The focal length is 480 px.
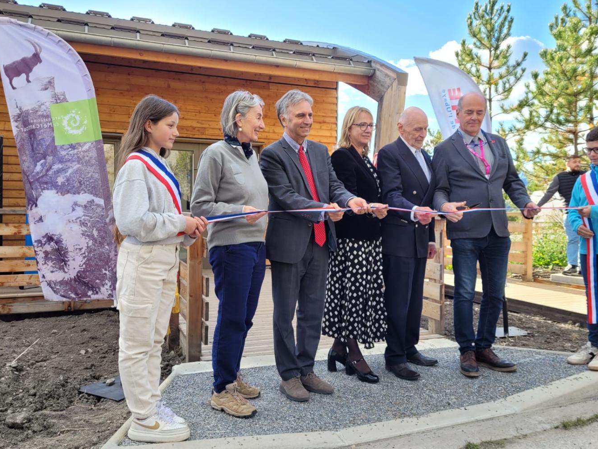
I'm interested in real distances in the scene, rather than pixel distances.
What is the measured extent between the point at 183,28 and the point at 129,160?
277 inches

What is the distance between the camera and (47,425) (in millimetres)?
2947

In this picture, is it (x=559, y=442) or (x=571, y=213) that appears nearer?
(x=559, y=442)

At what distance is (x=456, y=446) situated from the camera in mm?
2348

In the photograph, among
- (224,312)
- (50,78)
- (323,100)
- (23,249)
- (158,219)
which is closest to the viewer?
(158,219)

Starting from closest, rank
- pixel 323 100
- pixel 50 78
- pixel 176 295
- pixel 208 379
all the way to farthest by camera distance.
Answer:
pixel 208 379 → pixel 176 295 → pixel 50 78 → pixel 323 100

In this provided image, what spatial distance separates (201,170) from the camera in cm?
263

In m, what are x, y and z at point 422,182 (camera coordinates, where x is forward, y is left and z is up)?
(3.35, -0.86, 0.30)

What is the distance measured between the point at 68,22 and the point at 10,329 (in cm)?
418

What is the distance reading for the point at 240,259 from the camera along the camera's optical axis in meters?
2.60

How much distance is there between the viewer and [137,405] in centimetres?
225

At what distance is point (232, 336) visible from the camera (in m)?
2.63

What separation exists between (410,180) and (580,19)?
583 inches

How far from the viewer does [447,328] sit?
17.5 feet

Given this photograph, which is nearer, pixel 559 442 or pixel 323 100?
pixel 559 442

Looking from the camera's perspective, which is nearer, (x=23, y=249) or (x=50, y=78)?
(x=50, y=78)

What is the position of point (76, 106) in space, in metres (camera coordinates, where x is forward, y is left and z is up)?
(4.59, 2.12, 1.12)

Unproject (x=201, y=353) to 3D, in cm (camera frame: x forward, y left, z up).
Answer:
(375, 76, -101)

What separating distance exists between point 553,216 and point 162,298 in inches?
554

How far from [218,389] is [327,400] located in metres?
0.64

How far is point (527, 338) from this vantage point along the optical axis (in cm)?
491

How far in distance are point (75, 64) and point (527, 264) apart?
7579 millimetres

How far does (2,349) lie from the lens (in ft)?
14.7
